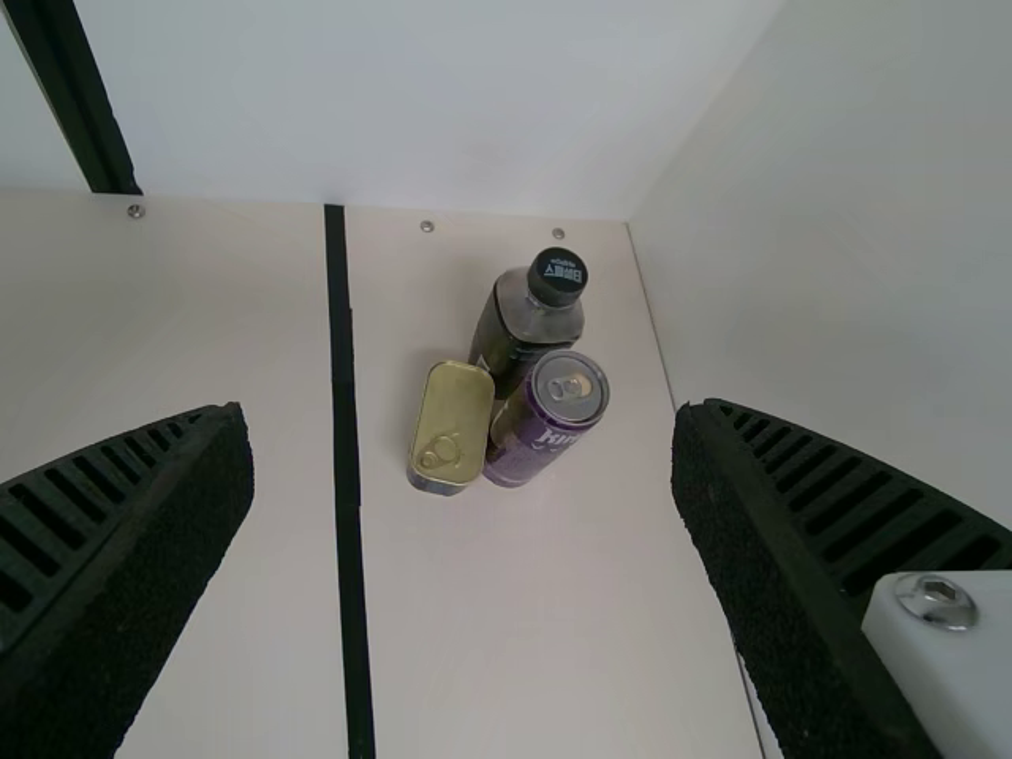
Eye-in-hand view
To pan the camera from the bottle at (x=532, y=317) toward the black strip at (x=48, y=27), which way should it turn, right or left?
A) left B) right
A)
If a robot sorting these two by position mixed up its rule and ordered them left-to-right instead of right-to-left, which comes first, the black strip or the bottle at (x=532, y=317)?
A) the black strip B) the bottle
A)
